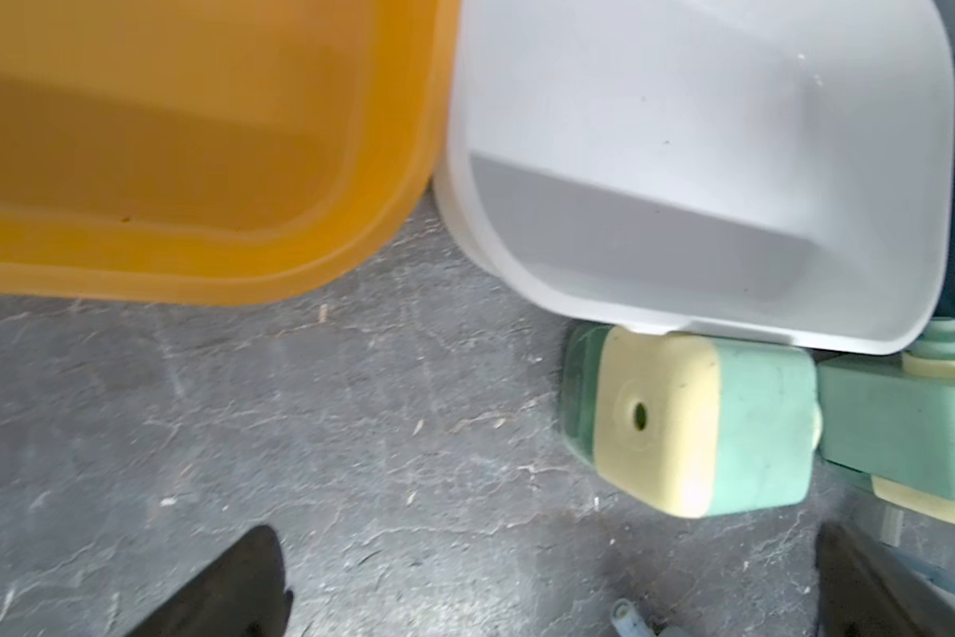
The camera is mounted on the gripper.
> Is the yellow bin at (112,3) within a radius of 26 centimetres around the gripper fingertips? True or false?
true
